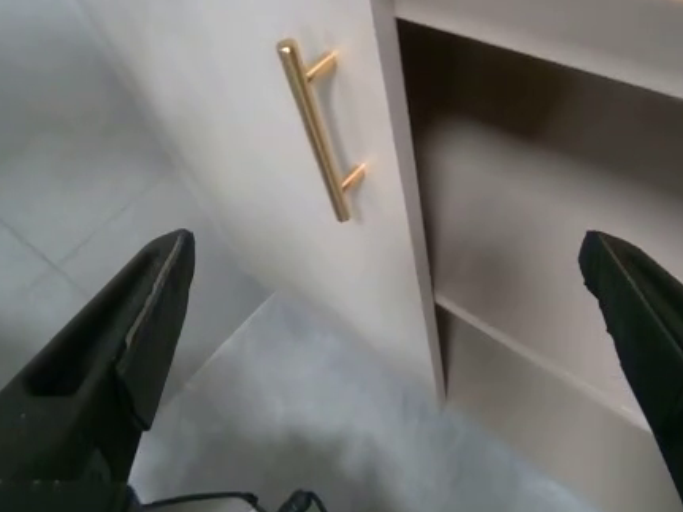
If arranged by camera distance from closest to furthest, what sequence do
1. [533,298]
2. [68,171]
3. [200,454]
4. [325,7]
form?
[325,7] → [533,298] → [68,171] → [200,454]

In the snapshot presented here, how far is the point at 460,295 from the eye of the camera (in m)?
0.519

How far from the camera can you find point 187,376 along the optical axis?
984 millimetres

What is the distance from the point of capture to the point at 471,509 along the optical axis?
29.48 inches

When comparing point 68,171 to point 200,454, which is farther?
point 200,454

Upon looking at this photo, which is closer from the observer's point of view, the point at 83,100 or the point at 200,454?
the point at 83,100

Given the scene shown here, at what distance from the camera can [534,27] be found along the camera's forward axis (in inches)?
8.94

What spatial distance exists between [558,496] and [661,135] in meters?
0.512

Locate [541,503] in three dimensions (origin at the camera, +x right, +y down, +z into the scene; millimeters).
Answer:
(284, 352, 730)

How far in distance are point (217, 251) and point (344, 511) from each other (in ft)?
1.527

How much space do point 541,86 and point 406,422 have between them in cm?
54.0

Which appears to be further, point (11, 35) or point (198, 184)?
point (198, 184)

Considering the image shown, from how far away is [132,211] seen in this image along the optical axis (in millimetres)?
760

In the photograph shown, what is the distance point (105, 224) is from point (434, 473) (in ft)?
1.997

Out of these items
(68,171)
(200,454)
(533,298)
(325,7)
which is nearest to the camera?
(325,7)

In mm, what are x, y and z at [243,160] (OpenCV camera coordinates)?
(-108, -105, 576)

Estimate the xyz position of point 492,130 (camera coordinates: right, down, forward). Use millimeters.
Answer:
(174, -145, 595)

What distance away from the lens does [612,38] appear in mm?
205

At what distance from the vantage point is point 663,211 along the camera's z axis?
494 millimetres

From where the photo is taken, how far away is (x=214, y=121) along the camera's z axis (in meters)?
0.549

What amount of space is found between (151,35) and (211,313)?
1.840 ft

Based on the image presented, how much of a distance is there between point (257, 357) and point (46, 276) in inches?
15.30

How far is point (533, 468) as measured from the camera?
0.754m
